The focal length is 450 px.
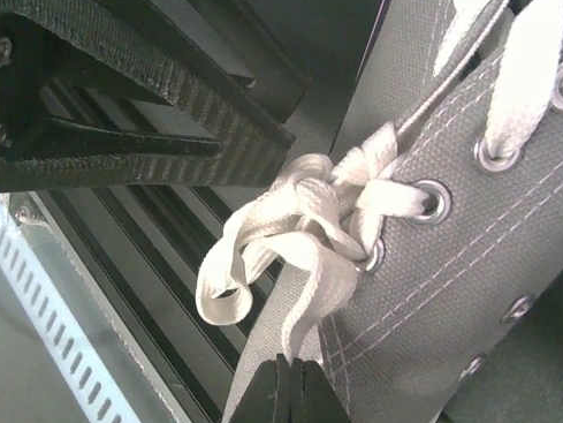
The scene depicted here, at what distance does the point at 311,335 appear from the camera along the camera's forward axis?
0.317 ft

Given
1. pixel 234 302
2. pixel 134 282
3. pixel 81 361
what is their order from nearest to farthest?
pixel 234 302 → pixel 134 282 → pixel 81 361

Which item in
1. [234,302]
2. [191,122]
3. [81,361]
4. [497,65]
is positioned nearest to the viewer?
[497,65]

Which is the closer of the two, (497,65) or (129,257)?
(497,65)

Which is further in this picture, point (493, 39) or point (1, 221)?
point (1, 221)

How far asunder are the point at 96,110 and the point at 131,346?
0.129 meters

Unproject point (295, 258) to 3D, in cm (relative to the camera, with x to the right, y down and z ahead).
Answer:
(0.3, 1.0, 9.5)

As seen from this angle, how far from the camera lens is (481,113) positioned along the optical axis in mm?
83

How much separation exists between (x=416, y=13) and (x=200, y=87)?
61 mm

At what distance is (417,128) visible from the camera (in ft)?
0.293

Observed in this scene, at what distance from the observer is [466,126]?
83 millimetres

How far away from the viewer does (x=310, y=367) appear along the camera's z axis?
8.4cm

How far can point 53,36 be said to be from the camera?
0.318 feet

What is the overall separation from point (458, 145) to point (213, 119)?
5.0 cm

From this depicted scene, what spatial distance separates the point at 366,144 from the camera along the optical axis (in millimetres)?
92

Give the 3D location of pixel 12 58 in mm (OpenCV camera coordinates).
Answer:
(-52, -30, 87)

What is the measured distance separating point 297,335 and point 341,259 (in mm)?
18

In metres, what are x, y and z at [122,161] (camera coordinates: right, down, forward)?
(-0.037, -0.012, 0.106)

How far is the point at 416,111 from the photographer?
8.9 centimetres

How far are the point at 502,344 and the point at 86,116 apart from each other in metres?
0.231

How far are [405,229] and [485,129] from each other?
0.92 inches

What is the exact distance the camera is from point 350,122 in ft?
0.423

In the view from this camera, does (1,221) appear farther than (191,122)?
Yes
